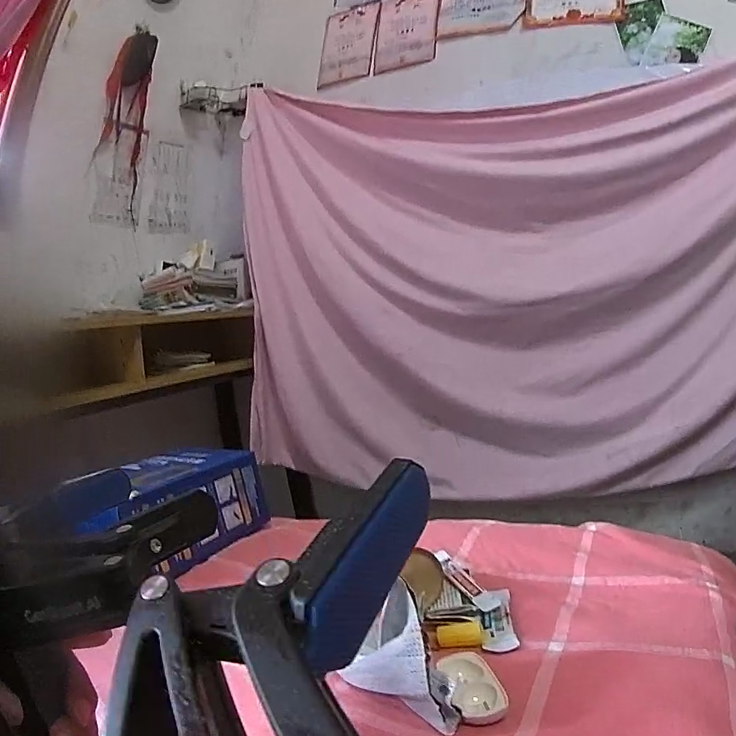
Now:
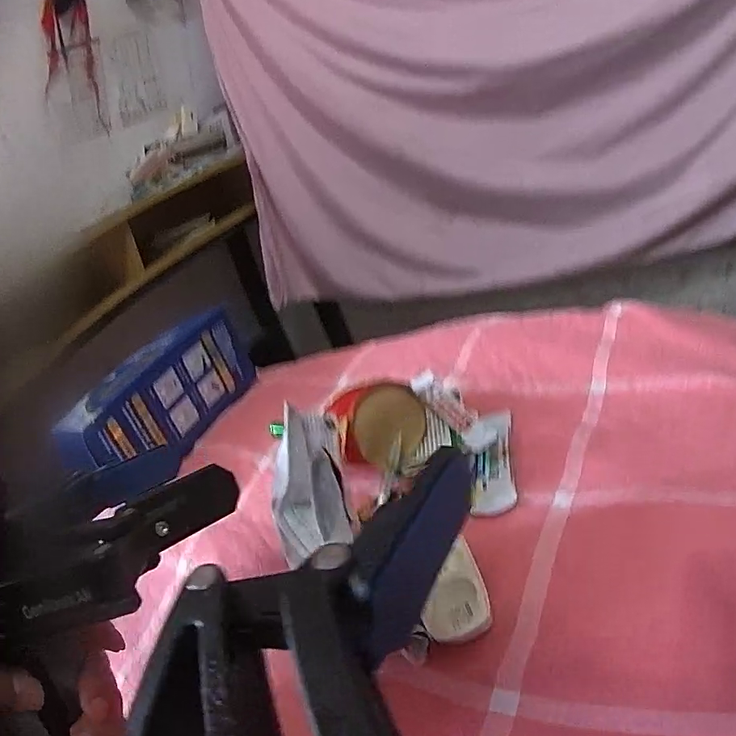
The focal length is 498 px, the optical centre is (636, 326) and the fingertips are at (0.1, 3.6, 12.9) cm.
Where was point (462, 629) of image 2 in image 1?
[485, 714]
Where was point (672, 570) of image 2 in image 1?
[640, 690]
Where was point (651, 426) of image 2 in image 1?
[621, 607]
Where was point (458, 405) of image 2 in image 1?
[469, 579]
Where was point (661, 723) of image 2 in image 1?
out of view
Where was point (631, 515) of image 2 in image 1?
[608, 658]
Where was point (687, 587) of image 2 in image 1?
[652, 700]
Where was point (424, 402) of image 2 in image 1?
[442, 572]
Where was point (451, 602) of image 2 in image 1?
[472, 695]
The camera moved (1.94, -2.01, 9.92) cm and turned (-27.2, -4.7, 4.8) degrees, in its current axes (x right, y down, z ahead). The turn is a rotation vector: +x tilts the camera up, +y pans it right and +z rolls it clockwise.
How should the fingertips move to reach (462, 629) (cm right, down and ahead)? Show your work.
In image 1: (485, 714)
Lens distortion: too large to triangulate
Depth ≈ 14.5 cm
Right of the camera ≈ -6.2 cm
Down from the camera ≈ 10.8 cm
From the fingertips = (right, down, depth) - fingertips = (-6.2, 10.8, 14.5) - (0.1, 3.6, 12.9) = (-6.3, 7.2, 1.6) cm
Between the fingers? no
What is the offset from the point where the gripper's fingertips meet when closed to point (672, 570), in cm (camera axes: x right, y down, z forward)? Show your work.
In image 1: (640, 690)
Lens distortion: too large to triangulate
Depth ≈ 17.3 cm
Right of the camera ≈ 1.4 cm
Down from the camera ≈ 9.3 cm
From the fingertips = (right, down, depth) - fingertips = (1.4, 9.3, 17.3) - (0.1, 3.6, 12.9) = (1.3, 5.7, 4.4) cm
Between the fingers? no
